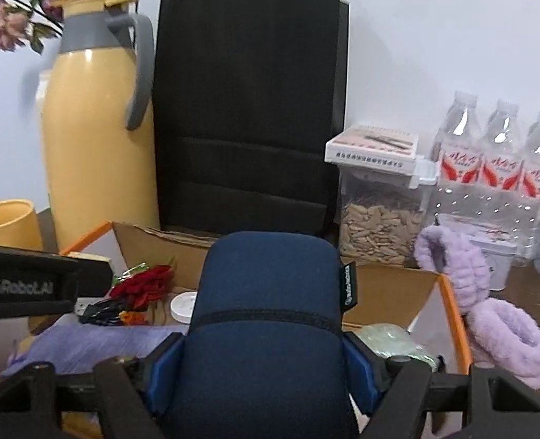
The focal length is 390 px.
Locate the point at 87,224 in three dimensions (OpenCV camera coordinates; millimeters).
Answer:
(-211, 3, 416)

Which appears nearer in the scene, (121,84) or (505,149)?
(121,84)

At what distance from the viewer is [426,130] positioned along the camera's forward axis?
0.521 meters

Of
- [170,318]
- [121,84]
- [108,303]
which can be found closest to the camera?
[108,303]

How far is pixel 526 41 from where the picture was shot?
420mm

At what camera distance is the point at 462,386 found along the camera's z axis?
7.9cm

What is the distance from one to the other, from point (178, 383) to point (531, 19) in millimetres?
602

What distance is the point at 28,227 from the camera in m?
0.385

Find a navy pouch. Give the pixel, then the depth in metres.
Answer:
[267,331], 0.117 metres

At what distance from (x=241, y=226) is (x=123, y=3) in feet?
1.062

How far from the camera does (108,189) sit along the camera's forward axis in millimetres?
410

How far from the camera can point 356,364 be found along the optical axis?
0.346ft

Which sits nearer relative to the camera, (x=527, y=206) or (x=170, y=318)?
(x=170, y=318)

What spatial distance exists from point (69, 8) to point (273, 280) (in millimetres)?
411

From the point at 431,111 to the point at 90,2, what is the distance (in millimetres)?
464

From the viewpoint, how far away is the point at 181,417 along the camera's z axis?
97 mm

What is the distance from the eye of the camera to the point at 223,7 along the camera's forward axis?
0.447 m

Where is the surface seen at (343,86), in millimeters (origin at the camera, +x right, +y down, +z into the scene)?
(91, -166, 460)
